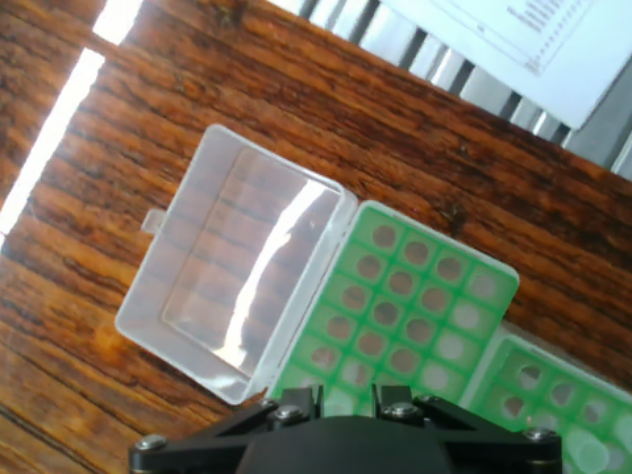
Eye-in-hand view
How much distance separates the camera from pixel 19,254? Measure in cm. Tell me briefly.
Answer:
That's 45.5 centimeters.
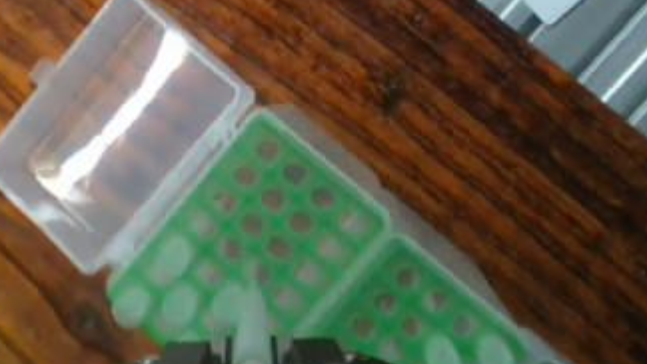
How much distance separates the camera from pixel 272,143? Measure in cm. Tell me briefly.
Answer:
That's 43.4 centimeters.
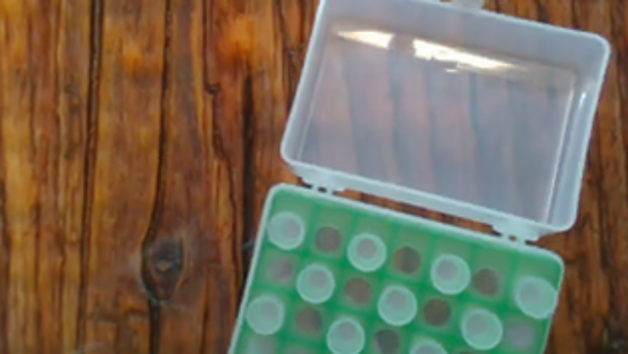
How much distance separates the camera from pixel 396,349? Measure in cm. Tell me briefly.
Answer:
That's 37.3 centimeters.
